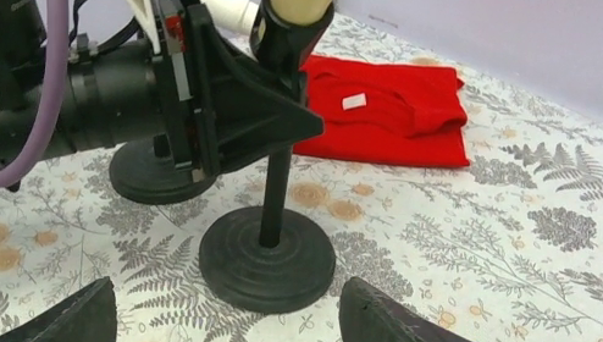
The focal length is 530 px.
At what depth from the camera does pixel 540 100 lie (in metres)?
0.707

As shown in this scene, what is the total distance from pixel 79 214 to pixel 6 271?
88 millimetres

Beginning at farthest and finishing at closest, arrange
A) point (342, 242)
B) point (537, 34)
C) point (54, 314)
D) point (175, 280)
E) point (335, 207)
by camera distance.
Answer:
point (537, 34), point (335, 207), point (342, 242), point (175, 280), point (54, 314)

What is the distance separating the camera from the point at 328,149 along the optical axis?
0.571m

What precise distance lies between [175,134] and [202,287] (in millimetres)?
162

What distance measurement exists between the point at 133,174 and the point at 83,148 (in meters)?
0.213

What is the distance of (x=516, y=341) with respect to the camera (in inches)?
15.45

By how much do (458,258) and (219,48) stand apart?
0.943 feet

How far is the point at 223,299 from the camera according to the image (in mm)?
401

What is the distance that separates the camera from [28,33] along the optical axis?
25.8cm

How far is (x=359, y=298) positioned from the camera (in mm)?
128

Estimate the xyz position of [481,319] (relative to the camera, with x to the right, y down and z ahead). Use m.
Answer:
(0.134, 0.112, 0.407)

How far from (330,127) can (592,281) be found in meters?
0.288

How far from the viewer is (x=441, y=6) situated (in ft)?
2.659

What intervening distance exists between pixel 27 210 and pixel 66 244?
0.070 m

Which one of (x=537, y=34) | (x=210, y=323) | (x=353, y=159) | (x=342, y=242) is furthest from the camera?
(x=537, y=34)

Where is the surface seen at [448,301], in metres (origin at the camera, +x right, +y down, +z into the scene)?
(0.113, 0.102, 0.420)

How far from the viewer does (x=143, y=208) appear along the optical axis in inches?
19.20

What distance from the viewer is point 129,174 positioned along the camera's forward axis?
19.93 inches

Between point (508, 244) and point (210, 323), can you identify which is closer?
point (210, 323)

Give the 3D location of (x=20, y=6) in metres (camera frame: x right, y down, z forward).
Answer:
(-0.139, -0.081, 0.252)

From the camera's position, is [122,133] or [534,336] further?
[534,336]
